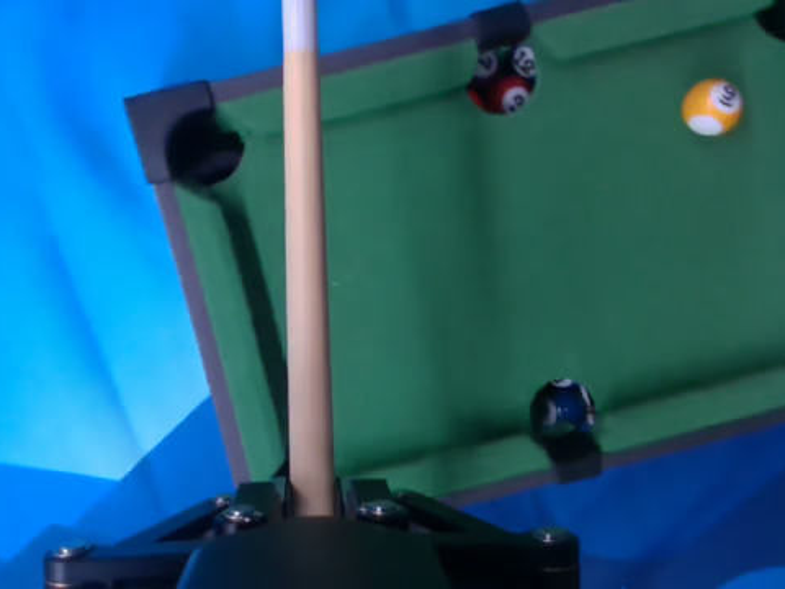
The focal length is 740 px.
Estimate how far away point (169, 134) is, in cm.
33.3
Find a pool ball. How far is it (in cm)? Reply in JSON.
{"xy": [710, 108], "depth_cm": 34.3}
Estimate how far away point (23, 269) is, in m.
0.412
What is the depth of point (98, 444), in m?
0.433
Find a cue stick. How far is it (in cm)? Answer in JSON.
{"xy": [311, 444], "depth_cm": 16.6}
